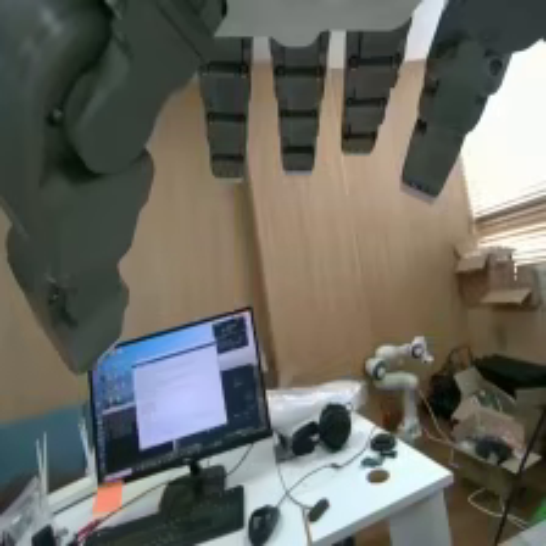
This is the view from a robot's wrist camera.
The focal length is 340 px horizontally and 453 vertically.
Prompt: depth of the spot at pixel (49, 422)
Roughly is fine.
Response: 2.1 m.

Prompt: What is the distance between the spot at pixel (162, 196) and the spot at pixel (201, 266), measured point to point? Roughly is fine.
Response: 0.5 m.

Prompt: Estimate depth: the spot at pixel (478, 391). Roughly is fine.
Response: 2.5 m.

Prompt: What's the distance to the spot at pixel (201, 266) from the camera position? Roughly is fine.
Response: 2.7 m.

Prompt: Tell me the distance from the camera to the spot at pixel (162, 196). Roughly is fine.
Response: 2.7 m.

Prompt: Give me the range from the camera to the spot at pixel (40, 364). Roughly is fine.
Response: 2.3 m.

